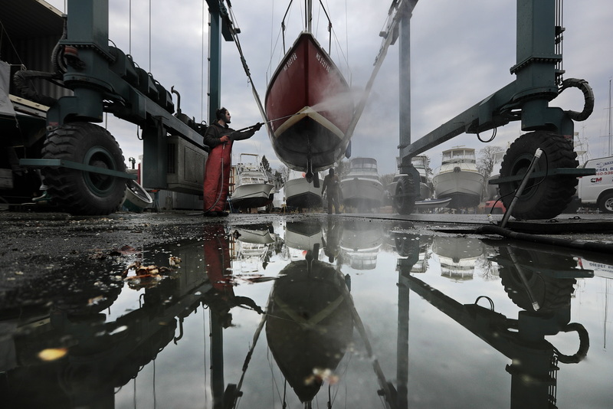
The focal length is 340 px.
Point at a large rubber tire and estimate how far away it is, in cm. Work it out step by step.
Pixel: (80, 181)
Endpoints: (69, 123), (99, 214)
Apparent span = sqrt((99 - 69)^2 + (214 - 123)^2) = 96 px
True span: about 121.2 cm
Depth = focal length * true span / apparent span = 340 * 121.2 / 96 = 429.2 cm
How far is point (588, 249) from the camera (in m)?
2.085
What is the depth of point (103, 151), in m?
4.570
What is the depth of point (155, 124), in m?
6.116
